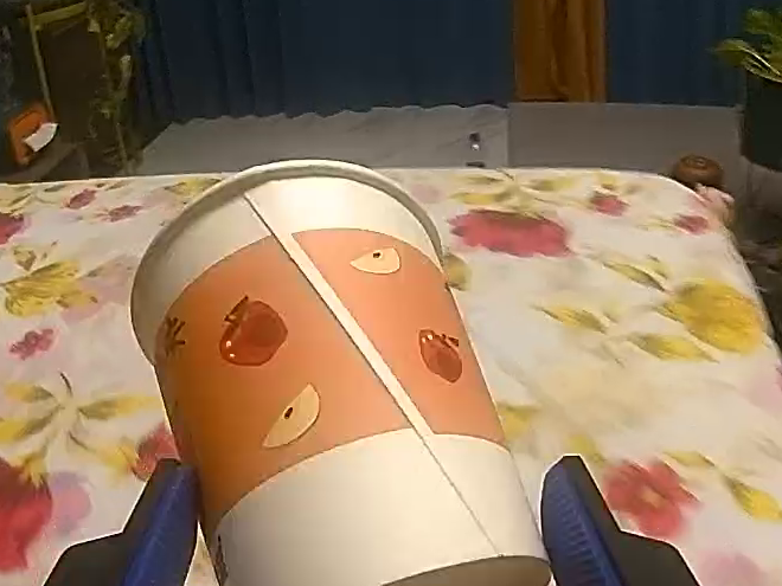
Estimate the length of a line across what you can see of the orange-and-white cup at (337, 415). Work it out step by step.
Real size ≈ 4.5 cm
Opposite edges: (191, 464), (478, 368)
Apparent size = sqrt((478 - 191)^2 + (464 - 368)^2) = 303 px
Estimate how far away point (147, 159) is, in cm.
279.1
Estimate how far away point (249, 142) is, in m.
2.831
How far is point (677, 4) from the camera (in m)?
2.592
